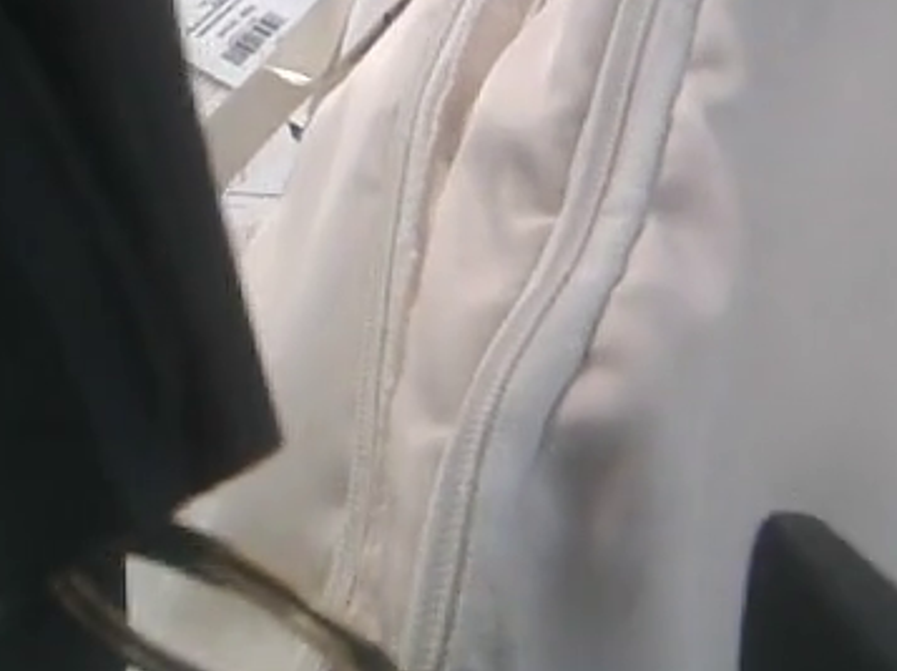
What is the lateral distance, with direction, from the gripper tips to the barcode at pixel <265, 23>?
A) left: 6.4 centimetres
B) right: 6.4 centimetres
A) left: 6.4 centimetres
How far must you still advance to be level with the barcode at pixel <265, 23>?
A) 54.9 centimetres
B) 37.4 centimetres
B) 37.4 centimetres
